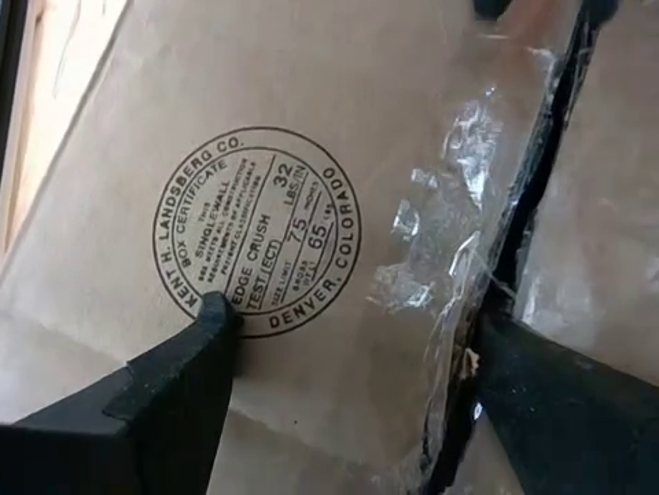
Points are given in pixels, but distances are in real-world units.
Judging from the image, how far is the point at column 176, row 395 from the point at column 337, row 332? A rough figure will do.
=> 0.05 metres or so.
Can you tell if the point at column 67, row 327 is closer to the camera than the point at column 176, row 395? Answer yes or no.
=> No
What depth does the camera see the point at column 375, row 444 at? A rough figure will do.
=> The depth is 0.10 metres.
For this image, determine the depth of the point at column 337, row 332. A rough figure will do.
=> 0.11 metres.
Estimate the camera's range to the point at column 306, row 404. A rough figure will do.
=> Maybe 0.10 metres.
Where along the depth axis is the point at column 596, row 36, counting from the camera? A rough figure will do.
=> Maybe 0.11 metres.
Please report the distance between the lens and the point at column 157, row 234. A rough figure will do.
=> I'd estimate 0.12 metres.
